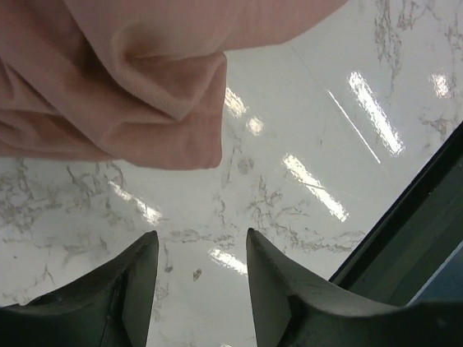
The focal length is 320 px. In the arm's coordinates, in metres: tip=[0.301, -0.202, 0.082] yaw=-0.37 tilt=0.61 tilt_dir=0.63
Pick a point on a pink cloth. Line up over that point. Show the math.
Pink cloth: pixel (87, 80)
Going straight down, the gripper lands at: (162, 188)
Gap right in the image ≈ -0.040 m
Gap up in the image ≈ 0.069 m
Image right, in the arm's axes = (cos(yaw), sin(yaw)) = (cos(-0.37), sin(-0.37)) = (0.932, -0.362)
Image up, in the arm's axes = (-sin(yaw), cos(yaw)) = (0.362, 0.932)
Move = gap right × image right + gap up × image up = -0.040 × (0.932, -0.362) + 0.069 × (0.362, 0.932) = (-0.012, 0.079) m
Goal = tip + move = (0.301, -0.202) + (-0.012, 0.079) = (0.289, -0.123) m
Distance to move = √((-0.012)² + 0.079²) = 0.080 m
Lined up before moving (within 0.02 m)? 0.080 ≥ 0.02, so no
